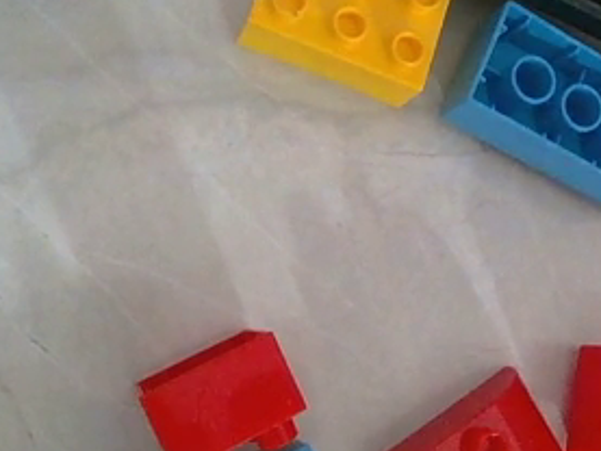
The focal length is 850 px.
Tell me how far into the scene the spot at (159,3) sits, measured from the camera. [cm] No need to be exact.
22
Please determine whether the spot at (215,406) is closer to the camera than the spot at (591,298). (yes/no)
yes
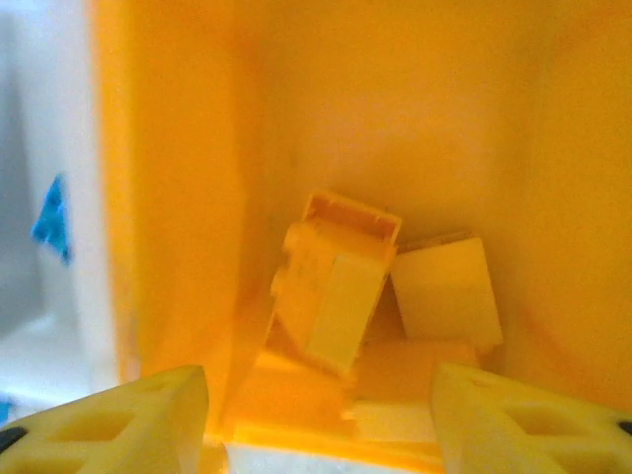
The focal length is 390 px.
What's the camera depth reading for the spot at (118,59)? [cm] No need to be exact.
8
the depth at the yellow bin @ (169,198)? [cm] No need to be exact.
10
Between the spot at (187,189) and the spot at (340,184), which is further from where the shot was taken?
spot at (340,184)
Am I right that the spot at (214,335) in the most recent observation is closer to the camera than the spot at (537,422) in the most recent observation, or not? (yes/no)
no
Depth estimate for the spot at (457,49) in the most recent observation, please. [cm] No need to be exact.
13
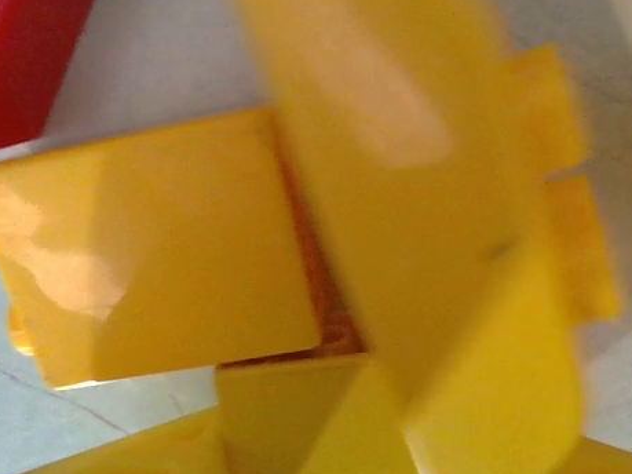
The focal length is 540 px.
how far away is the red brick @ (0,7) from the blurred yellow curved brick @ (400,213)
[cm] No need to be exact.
5
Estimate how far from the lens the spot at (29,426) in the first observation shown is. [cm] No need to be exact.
21
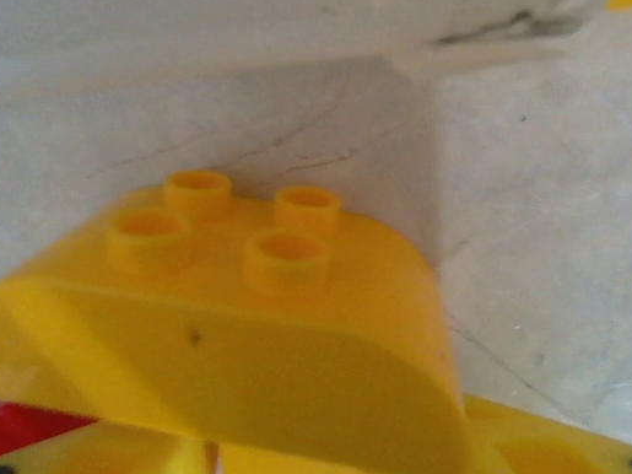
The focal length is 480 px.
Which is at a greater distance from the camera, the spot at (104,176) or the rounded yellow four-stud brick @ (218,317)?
spot at (104,176)
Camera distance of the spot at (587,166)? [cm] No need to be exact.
7
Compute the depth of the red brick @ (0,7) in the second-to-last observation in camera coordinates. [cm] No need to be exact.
6
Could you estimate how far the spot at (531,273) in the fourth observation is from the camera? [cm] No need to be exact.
8
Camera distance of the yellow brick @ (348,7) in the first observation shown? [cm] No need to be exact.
21
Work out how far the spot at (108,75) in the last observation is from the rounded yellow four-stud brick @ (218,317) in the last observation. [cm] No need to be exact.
4
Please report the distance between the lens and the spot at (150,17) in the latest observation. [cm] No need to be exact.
7
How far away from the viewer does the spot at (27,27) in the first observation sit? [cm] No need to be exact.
22
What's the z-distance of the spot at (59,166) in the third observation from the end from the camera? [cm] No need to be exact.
18
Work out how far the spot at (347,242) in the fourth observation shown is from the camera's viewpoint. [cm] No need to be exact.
6
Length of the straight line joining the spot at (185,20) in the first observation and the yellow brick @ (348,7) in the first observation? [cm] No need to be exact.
4
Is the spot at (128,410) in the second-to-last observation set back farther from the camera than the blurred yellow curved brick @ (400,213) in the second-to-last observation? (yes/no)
yes
